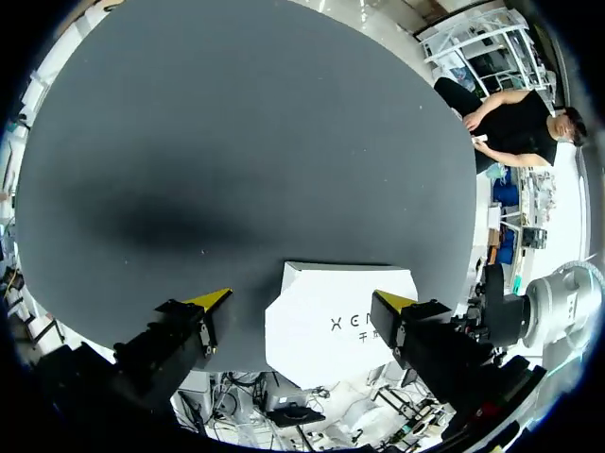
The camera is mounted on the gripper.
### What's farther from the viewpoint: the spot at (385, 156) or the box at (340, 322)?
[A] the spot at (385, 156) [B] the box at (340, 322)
A

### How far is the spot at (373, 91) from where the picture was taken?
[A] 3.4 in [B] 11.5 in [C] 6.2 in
B

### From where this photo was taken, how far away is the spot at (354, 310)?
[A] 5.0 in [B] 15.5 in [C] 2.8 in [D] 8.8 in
D

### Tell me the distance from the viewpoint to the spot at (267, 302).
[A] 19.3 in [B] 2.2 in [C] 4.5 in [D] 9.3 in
D

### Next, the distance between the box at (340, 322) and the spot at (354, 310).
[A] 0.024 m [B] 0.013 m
A

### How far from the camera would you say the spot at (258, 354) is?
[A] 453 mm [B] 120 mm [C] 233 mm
C

